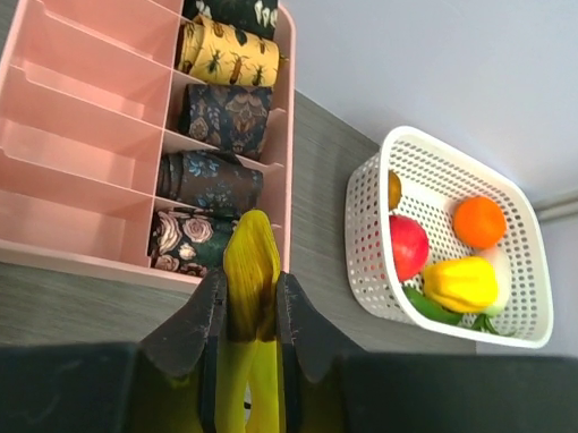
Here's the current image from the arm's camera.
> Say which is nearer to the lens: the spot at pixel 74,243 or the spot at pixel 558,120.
The spot at pixel 74,243.
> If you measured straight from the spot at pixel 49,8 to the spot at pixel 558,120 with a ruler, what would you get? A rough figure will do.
57 centimetres.
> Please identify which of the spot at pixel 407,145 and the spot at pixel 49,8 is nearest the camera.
The spot at pixel 49,8.
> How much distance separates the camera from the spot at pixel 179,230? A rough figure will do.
32 centimetres.
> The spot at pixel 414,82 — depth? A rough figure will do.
54 centimetres.
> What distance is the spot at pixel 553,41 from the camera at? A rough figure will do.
46 centimetres.
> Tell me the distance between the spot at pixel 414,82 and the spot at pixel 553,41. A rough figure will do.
14 centimetres.
